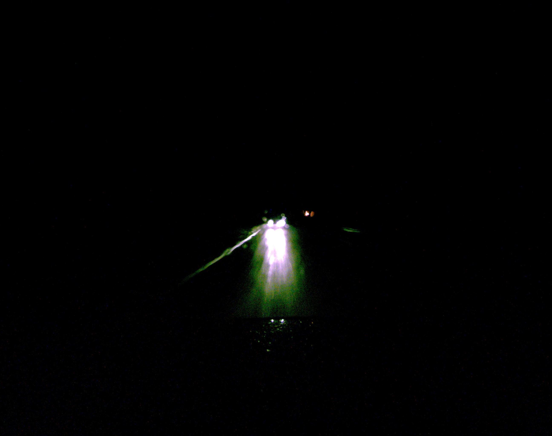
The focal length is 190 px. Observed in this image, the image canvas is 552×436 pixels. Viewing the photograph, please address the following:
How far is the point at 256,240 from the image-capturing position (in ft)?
48.6

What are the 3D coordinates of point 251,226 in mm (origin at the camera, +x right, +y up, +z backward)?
(-3968, -988, -29888)

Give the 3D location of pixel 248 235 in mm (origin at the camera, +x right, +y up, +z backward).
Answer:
(-2482, -1284, -16704)

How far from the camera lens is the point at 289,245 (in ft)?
38.2

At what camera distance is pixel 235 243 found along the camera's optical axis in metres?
12.0

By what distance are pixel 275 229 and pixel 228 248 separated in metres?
18.2

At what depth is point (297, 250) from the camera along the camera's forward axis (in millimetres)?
9975

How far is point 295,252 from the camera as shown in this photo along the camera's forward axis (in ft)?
31.3

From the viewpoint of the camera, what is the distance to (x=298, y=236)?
1734cm

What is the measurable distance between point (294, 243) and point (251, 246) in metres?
2.93

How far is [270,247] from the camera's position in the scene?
11.2m

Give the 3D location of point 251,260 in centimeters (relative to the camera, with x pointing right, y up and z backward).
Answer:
(-106, -163, -793)

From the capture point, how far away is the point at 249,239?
51.2 ft

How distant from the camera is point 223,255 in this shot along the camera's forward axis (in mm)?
8620
